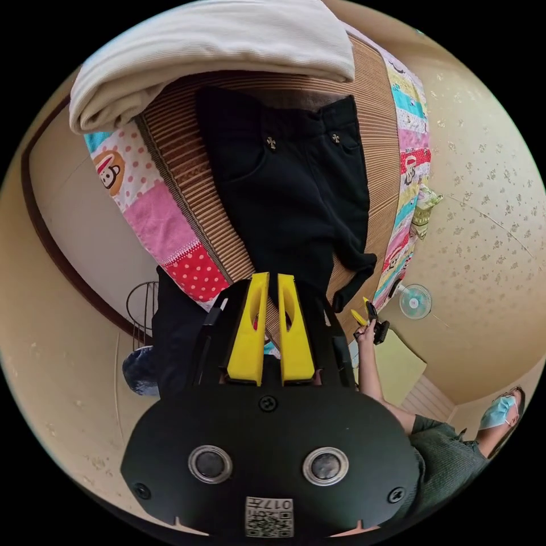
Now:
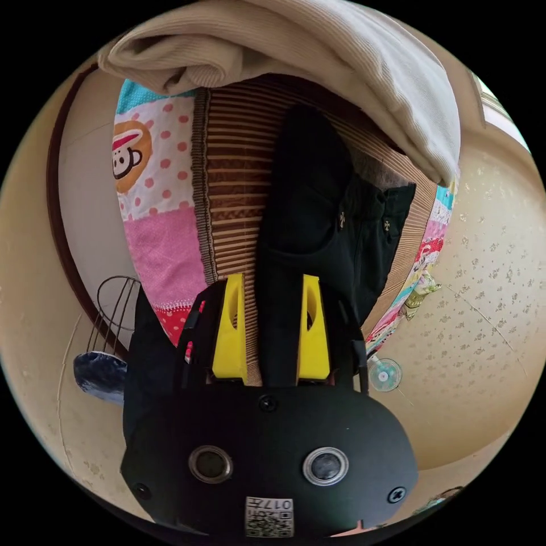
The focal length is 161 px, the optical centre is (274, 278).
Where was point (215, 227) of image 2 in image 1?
[182, 187]
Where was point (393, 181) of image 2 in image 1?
[324, 100]
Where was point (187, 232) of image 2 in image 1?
[165, 198]
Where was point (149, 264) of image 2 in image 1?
[149, 231]
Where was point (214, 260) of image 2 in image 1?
[191, 210]
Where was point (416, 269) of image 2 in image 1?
[407, 182]
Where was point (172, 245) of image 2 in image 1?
[158, 211]
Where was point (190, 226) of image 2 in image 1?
[165, 193]
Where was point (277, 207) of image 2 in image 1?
[214, 154]
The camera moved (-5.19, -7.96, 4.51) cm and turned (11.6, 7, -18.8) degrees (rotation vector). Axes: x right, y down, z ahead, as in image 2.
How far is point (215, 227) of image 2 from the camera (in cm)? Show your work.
In image 1: (182, 187)
Lens distortion: too large to triangulate
Estimated depth ≈ 15.2 cm
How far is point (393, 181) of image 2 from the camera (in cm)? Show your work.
In image 1: (324, 100)
Lens distortion: too large to triangulate
Estimated depth ≈ 22.3 cm
